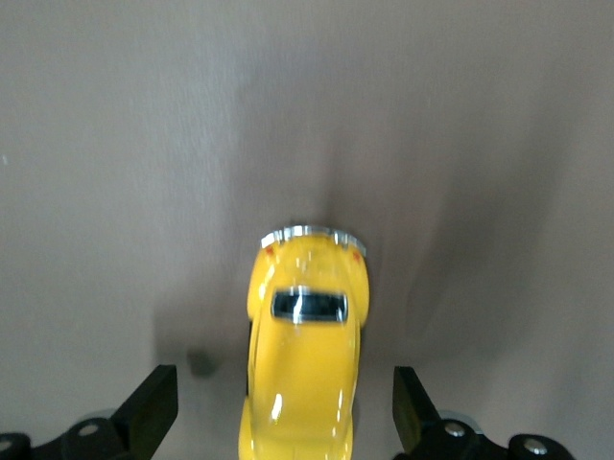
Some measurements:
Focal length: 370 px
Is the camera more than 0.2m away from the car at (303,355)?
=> no
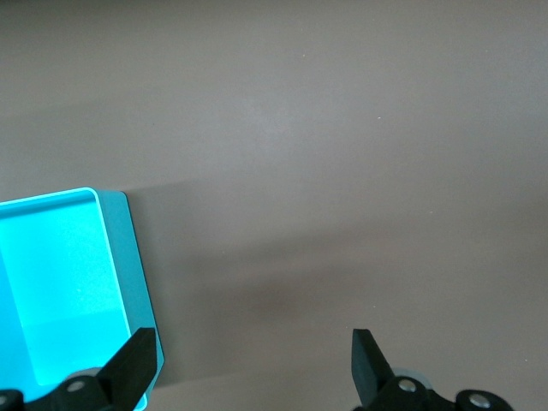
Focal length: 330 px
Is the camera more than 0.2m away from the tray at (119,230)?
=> yes
